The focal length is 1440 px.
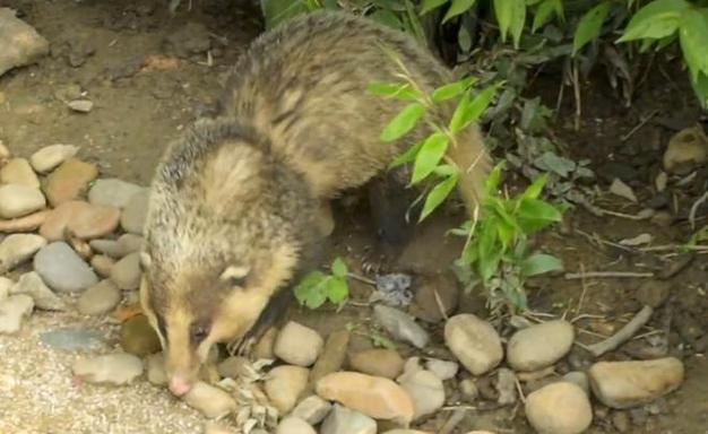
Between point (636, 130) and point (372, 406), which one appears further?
point (636, 130)

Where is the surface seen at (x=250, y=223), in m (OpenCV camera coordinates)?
(-0.31, 0.02, 4.33)

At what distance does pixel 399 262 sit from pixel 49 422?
1312 mm

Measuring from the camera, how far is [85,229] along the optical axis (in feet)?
15.6

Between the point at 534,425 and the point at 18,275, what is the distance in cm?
174

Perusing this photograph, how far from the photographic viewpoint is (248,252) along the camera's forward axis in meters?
4.27

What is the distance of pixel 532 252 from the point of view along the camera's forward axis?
15.4 ft

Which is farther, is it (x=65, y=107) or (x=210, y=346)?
(x=65, y=107)

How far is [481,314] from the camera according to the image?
14.9 ft

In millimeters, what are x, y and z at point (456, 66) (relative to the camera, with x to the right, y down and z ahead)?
(370, -546, 5199)

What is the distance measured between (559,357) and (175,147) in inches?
53.7

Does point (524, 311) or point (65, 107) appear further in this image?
point (65, 107)

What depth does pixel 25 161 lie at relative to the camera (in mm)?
5070

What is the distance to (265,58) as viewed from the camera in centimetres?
475

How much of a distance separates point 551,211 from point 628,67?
3.72 feet

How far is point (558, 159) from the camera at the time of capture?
195 inches

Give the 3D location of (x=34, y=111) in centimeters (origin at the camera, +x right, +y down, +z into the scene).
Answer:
(-118, -39, 531)

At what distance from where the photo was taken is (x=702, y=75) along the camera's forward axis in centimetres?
409

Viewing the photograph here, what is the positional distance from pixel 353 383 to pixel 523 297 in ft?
1.99

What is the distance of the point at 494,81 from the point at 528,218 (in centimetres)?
94

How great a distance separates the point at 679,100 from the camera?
5.20m
